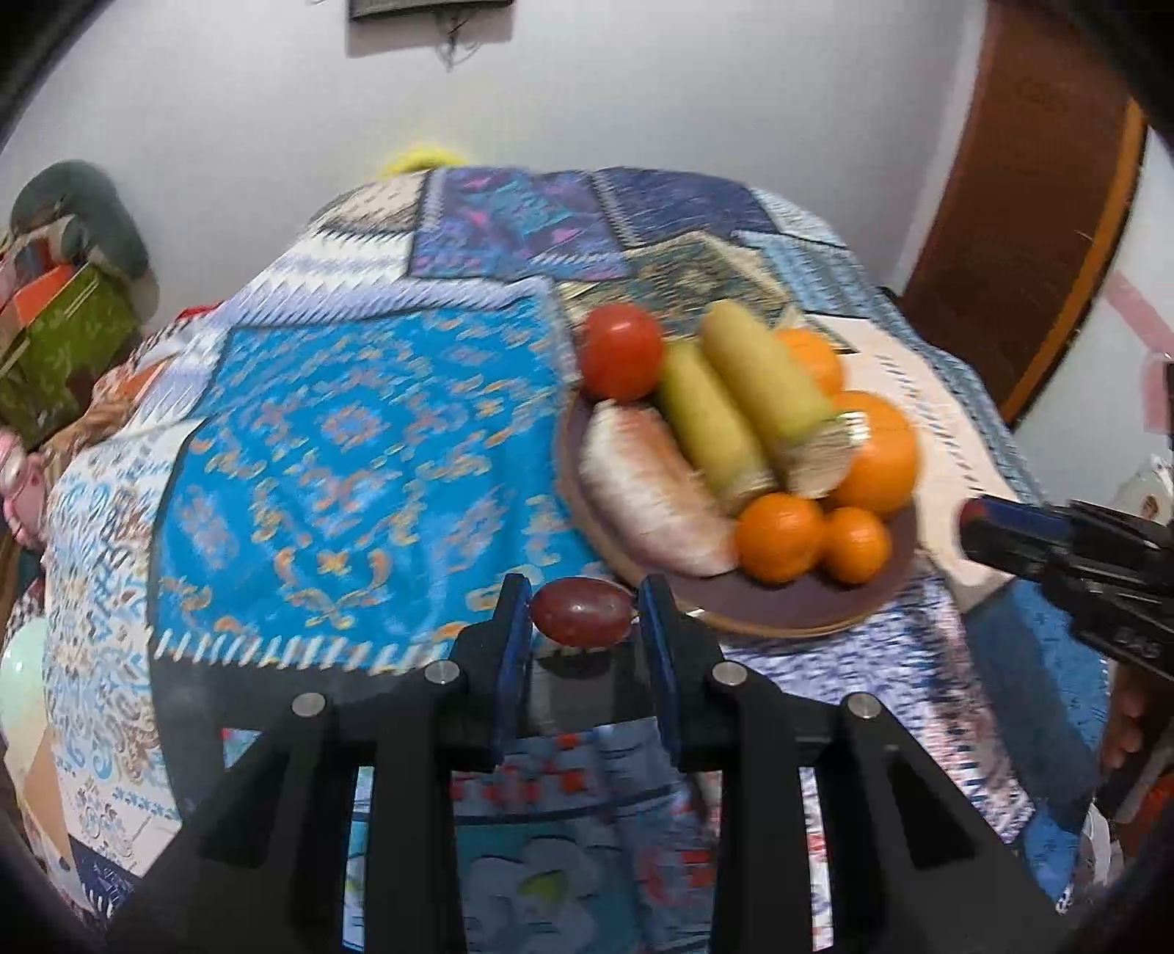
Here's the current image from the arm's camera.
Which would the camera see as farther away: the brown plate or the tomato? Answer: The tomato
Teleop here, how wide is the tomato so I can set the jaws? Don't use digits. Answer: Four centimetres
